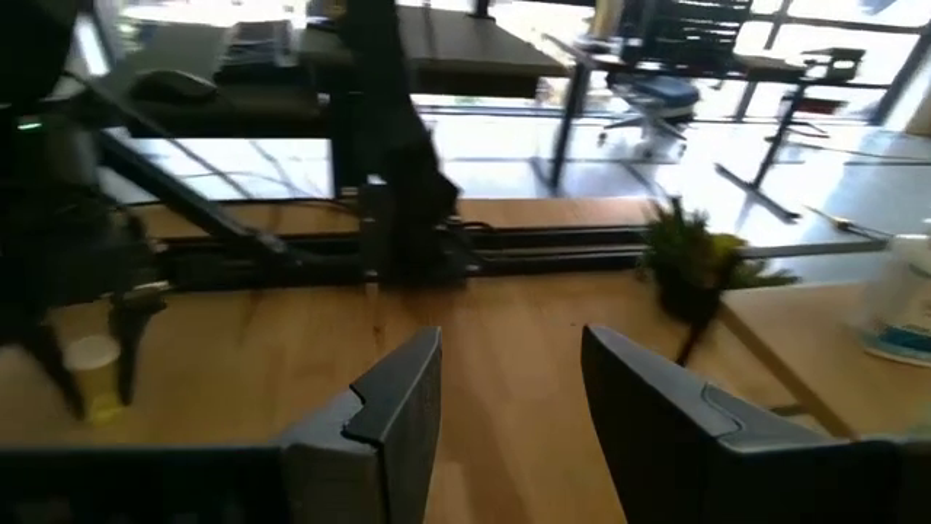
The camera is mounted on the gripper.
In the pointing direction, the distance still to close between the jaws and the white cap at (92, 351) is 177 mm.
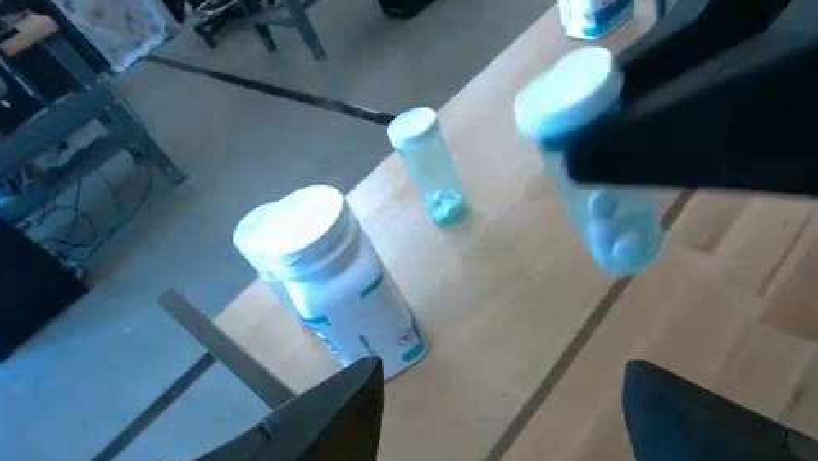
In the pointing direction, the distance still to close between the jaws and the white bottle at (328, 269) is 89 mm.
